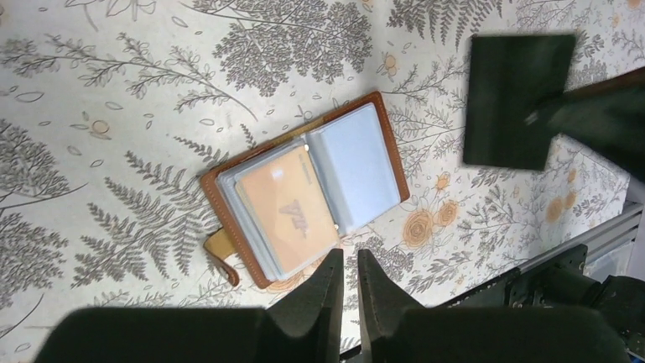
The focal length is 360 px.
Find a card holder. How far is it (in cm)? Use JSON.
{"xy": [361, 117], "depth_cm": 28.6}
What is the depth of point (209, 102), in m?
0.23
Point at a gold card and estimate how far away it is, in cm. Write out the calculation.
Pixel: (280, 192)
Edges: (260, 226), (323, 195)
Apparent size = sqrt((323 - 260)^2 + (226 - 195)^2) = 70 px
Physical size: about 5.3 cm
Depth = focal length * physical size / apparent size = 360 * 5.3 / 70 = 27.3 cm
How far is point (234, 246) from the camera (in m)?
0.26
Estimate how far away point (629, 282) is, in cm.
44.9
